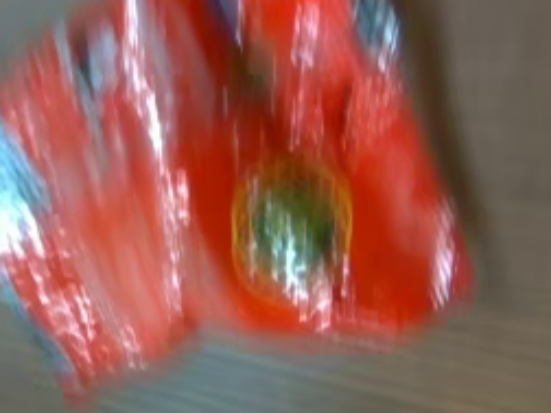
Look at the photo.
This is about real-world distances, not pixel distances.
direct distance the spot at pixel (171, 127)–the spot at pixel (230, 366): 10 cm
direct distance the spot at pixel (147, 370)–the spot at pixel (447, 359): 11 cm
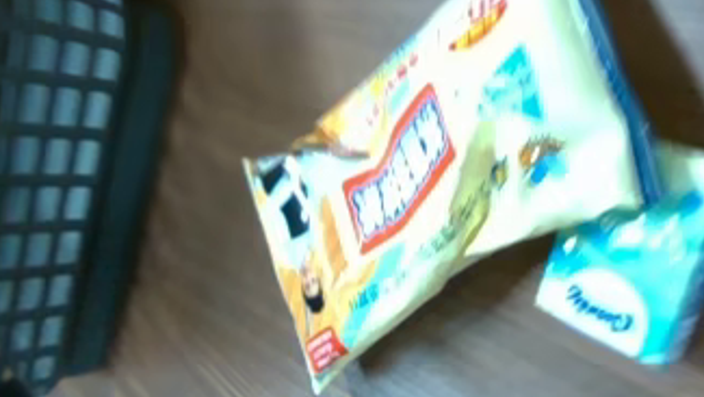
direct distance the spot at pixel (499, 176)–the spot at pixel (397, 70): 8 cm
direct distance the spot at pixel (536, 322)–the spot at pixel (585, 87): 11 cm
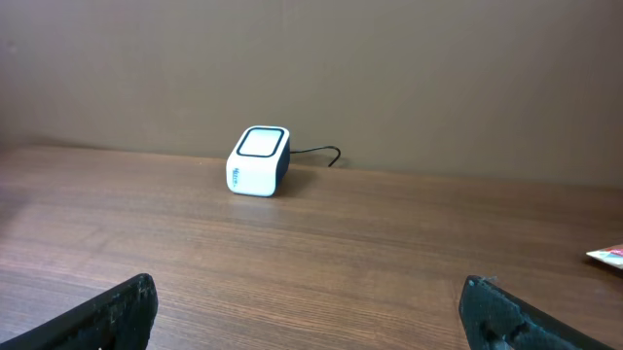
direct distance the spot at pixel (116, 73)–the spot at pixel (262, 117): 34 cm
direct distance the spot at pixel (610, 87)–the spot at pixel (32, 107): 119 cm
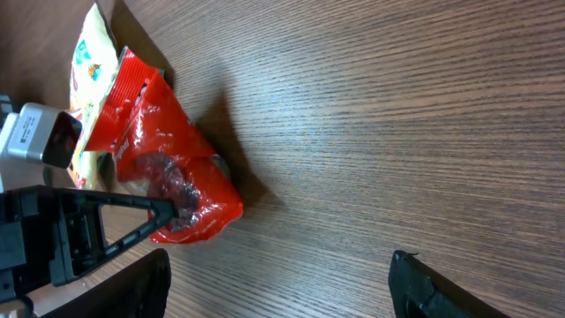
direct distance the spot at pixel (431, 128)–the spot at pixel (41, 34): 67 cm
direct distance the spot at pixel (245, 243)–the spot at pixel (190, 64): 17 cm
